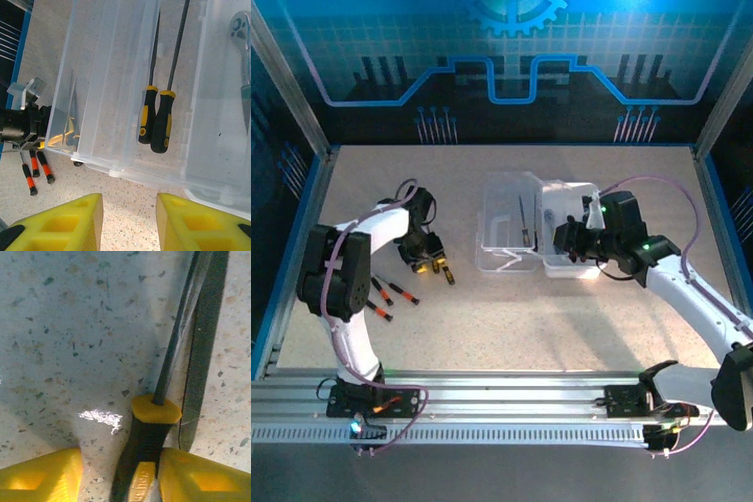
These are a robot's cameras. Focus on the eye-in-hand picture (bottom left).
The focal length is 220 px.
Estimate the distance from the camera to the dark strip at (206, 338). Measure in inches. 2.9 in
If you measured straight from the loose yellow-and-black screwdriver at (155, 410) to the spot at pixel (215, 399) with a ruler, what would you get? Measure in inches. 1.1 in
depth of the loose yellow-and-black screwdriver at (155, 410)
Measure in inches. 3.1 in
